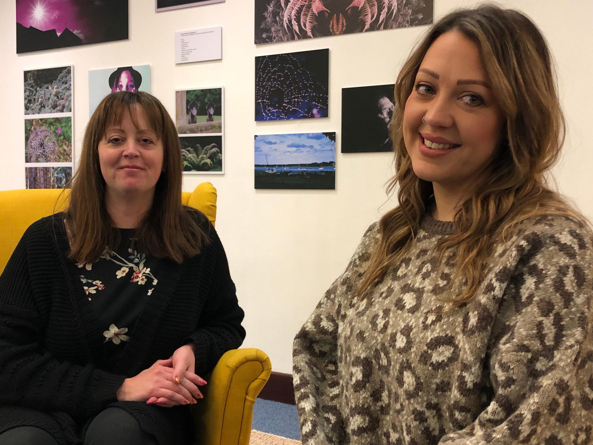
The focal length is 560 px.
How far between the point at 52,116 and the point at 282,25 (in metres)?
1.64

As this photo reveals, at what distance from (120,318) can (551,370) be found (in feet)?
3.85

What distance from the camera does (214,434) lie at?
5.15 ft

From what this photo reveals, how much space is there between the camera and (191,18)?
3.10m

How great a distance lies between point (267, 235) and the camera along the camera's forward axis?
118 inches

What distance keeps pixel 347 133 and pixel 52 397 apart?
1798mm

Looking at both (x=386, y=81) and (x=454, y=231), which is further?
(x=386, y=81)

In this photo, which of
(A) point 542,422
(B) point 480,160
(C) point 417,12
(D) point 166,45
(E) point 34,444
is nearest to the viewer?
(A) point 542,422

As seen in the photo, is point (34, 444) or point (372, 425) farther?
point (34, 444)

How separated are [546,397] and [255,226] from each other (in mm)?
2329

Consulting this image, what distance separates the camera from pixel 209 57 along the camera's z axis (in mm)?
3057

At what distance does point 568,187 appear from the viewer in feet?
7.82

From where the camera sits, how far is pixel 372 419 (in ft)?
3.45

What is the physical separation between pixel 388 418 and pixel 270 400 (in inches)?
82.4

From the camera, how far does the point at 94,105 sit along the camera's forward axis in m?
3.38

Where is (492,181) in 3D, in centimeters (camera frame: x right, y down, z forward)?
(35, -7, 100)

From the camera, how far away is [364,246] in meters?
1.24

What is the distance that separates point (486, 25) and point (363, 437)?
0.77m

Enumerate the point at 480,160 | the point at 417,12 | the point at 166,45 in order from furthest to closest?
the point at 166,45 > the point at 417,12 > the point at 480,160

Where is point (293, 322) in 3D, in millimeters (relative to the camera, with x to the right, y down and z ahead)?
(-15, 521, 2949)

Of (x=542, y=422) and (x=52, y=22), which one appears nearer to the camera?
(x=542, y=422)

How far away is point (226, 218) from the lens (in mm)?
3098

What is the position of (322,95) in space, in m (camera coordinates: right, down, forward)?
(0.13, -0.63, 2.78)
